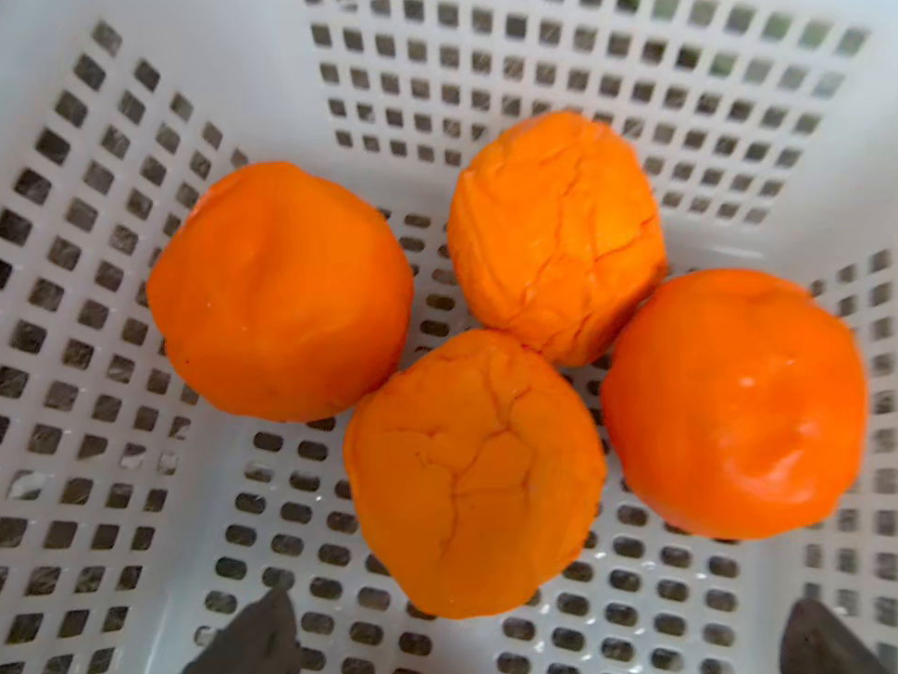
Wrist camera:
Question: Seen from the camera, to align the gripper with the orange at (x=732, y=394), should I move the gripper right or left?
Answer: right

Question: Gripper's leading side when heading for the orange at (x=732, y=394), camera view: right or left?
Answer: right

